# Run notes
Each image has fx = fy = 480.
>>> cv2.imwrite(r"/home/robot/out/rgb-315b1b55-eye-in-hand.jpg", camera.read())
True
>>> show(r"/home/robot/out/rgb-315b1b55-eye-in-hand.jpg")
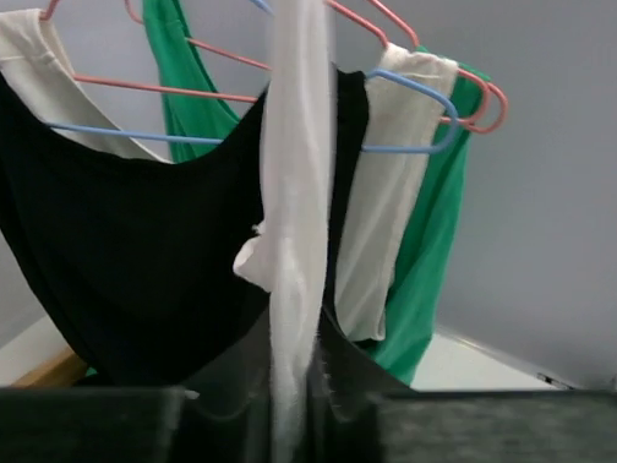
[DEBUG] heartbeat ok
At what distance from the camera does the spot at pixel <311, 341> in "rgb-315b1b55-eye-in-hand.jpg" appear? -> roughly 10.4cm
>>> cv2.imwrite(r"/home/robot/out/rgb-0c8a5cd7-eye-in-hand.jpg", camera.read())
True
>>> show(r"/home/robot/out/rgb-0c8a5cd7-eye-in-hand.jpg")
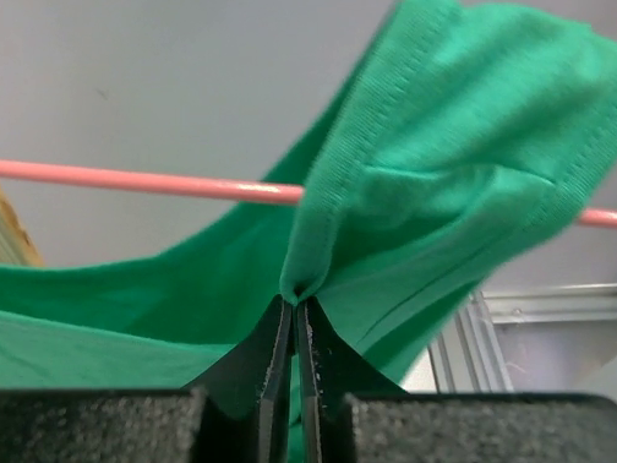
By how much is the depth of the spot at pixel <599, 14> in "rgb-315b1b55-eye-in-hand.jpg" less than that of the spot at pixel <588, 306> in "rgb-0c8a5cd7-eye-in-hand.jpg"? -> 20.4cm
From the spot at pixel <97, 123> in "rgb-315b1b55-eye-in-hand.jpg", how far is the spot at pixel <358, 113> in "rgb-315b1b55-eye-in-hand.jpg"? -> roughly 23.9cm
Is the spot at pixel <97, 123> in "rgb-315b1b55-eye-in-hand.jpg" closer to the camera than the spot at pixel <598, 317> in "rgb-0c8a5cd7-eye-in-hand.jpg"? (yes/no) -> yes
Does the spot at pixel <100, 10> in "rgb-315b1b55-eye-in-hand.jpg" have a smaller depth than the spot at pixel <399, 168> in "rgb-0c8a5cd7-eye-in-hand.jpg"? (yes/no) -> no
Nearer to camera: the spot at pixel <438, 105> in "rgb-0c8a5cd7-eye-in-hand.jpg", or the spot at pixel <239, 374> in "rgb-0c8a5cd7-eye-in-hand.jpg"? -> the spot at pixel <239, 374> in "rgb-0c8a5cd7-eye-in-hand.jpg"
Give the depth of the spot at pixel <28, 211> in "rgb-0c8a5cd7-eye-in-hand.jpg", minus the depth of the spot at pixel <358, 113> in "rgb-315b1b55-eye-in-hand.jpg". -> 34.0cm
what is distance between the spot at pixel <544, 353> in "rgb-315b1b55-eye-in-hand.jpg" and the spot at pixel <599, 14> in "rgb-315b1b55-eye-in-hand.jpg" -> roughly 43.6cm
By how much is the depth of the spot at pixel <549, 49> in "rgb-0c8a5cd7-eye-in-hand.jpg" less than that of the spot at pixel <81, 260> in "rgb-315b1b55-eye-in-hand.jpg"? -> 25.9cm
